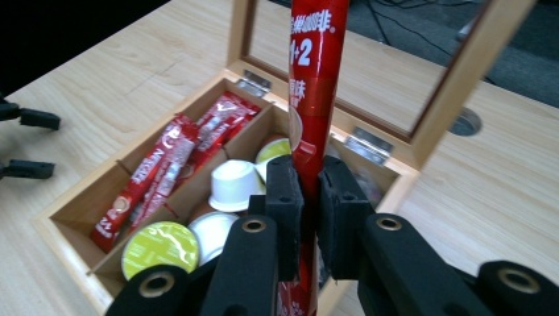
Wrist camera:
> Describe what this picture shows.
A black gripper holds a red stick-shaped packet upright above an open wooden box with compartments of packets and small pods.
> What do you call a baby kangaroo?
A joey.
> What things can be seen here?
A black gripper, red sachets, small white and green-lidded pods, and a wooden box with an open lid are on a light wooden table.
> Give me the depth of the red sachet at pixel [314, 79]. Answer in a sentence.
Measured from the camera, the red sachet at pixel [314, 79] is 8.0 cm away.
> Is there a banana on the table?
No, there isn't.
